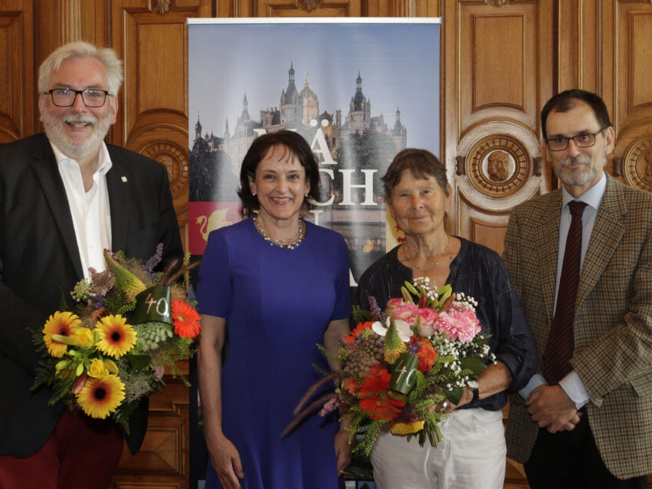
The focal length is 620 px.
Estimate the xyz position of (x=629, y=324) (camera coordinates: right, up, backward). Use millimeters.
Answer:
(1076, -284, -2208)

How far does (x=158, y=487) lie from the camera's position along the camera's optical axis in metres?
4.05

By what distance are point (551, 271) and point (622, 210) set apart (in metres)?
0.34

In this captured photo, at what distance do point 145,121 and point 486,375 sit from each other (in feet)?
9.62

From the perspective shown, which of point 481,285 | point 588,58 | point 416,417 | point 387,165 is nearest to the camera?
point 416,417

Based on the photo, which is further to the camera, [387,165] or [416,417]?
[387,165]

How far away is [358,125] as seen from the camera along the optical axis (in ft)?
11.0

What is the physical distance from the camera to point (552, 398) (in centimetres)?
225

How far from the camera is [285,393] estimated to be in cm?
229

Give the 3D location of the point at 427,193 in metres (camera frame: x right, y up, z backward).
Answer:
(0.36, 0.18, -2.19)

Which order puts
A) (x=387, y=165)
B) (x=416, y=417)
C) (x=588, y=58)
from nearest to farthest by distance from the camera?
1. (x=416, y=417)
2. (x=387, y=165)
3. (x=588, y=58)

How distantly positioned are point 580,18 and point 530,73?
1.45ft

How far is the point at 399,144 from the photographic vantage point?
336 cm

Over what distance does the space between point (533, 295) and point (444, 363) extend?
2.63 feet

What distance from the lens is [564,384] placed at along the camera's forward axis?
2.24 metres

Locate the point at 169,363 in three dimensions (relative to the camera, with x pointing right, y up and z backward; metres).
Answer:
(-0.50, -0.38, -2.01)

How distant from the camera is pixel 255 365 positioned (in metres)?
2.30

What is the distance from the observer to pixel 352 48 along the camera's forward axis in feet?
11.1

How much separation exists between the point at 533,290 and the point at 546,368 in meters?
0.30

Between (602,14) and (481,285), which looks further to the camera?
(602,14)

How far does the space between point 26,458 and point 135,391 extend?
21.7 inches

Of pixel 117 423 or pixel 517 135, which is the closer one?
pixel 117 423

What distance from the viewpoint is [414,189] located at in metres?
2.19
